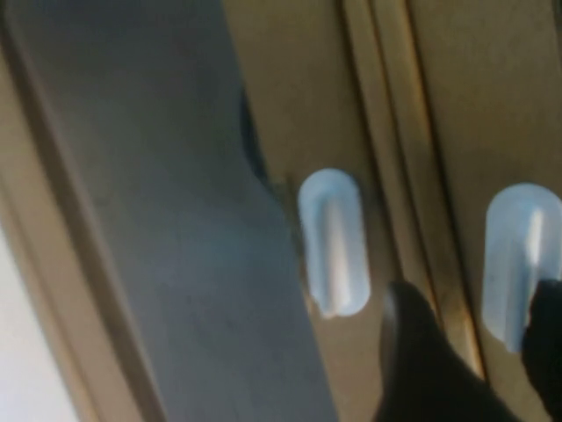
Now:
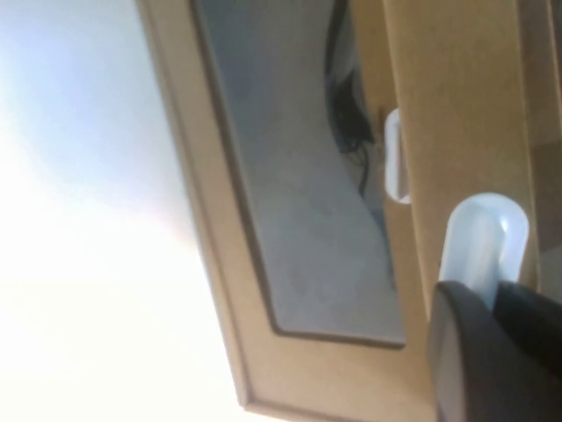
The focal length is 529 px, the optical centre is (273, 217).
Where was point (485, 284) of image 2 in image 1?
moved
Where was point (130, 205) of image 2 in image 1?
out of view
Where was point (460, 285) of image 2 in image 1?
on the gripper
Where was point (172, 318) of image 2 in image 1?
out of view
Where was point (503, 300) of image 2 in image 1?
on the gripper
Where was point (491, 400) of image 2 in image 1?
on the gripper
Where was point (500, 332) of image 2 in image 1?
on the gripper
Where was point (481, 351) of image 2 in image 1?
on the gripper
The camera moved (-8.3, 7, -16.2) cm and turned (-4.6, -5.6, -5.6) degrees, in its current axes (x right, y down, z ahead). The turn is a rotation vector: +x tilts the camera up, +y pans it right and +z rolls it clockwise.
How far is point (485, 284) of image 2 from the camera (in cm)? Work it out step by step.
Match in image 1: it moved, so can't triangulate
Depth by eye ≈ 11.2 cm
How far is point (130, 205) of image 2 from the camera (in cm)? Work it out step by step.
Match in image 1: out of view, so can't triangulate
Depth by eye ≈ 25.7 cm
